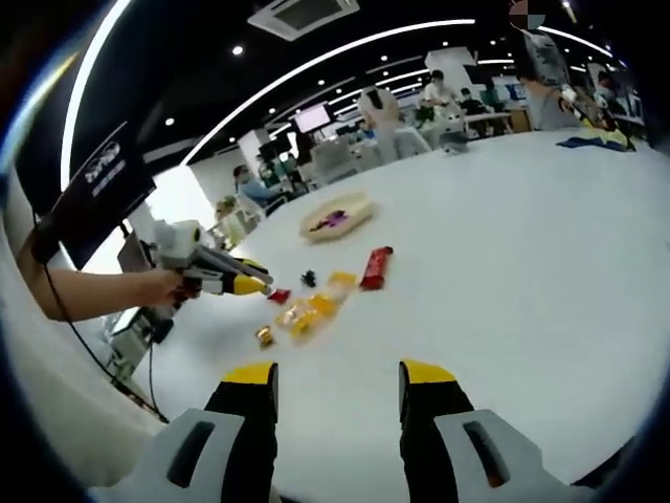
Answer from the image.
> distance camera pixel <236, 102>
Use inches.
132.7 in
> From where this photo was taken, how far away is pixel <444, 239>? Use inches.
12.3 in
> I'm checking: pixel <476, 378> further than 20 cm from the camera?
No
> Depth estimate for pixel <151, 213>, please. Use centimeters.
328.7 cm
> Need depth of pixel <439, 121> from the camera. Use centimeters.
231.3 cm
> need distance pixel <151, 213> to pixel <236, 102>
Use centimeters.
289.6 cm
